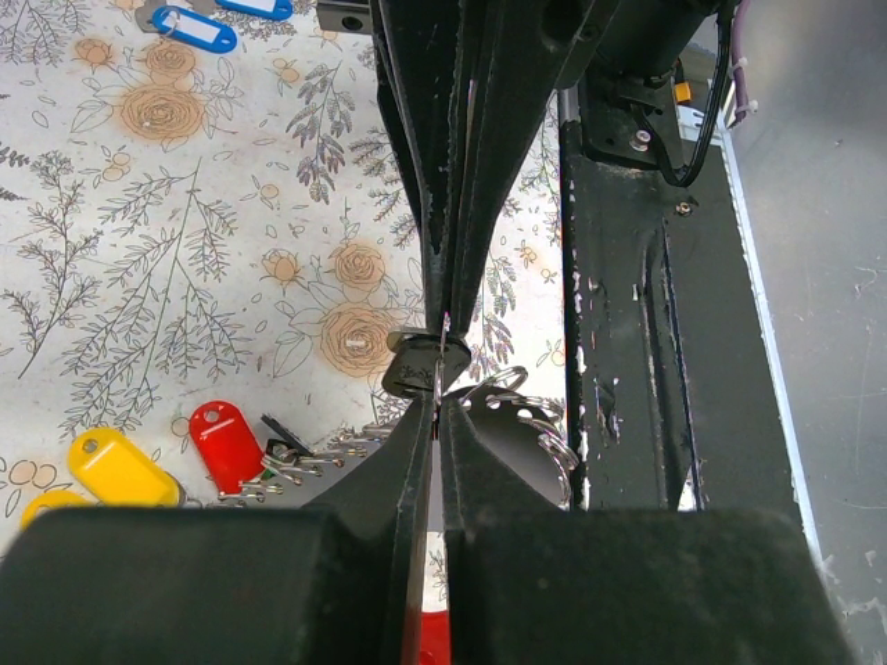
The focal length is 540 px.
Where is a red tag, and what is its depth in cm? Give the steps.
Location: (229, 449)
Opposite edges: (202, 457), (251, 433)
Size in pixels = sqrt((251 - 202)^2 + (457 - 433)^2) = 55 px
Real size: about 2.1 cm
Depth = focal length * real size / size in pixels = 540 * 2.1 / 55 = 20.6 cm
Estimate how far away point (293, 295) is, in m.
0.27
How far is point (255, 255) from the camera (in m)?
0.27
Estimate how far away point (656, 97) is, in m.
0.38
